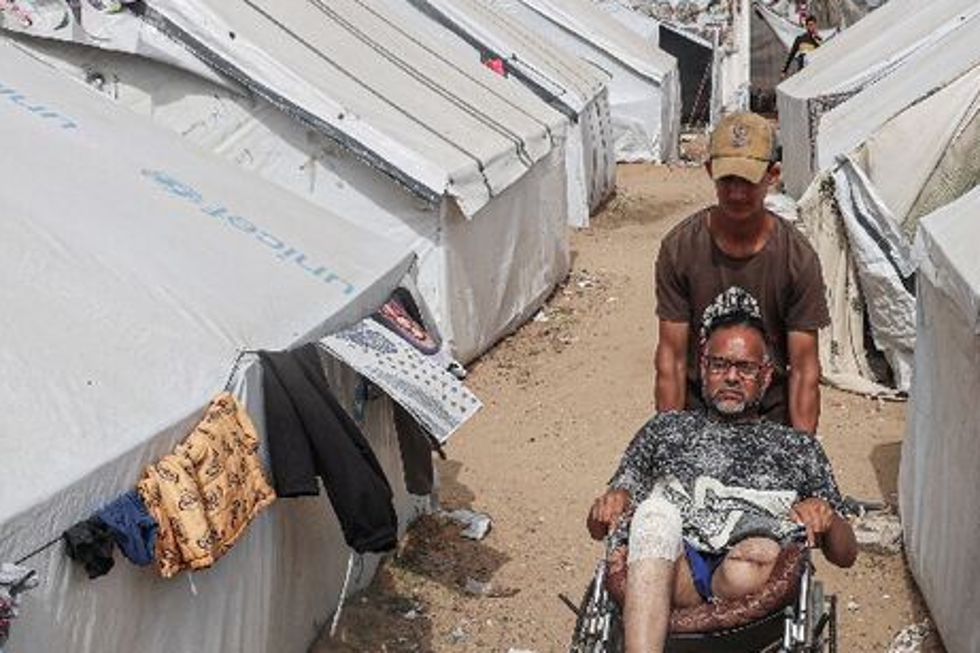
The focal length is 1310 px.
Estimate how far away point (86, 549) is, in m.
3.664
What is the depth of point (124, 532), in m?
3.830
